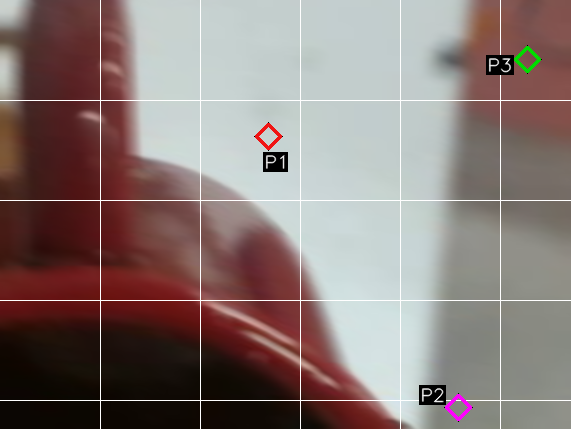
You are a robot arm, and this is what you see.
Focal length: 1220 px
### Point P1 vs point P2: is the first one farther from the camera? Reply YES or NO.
NO

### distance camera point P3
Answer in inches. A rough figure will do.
49 inches

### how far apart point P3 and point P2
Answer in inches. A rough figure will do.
14 inches

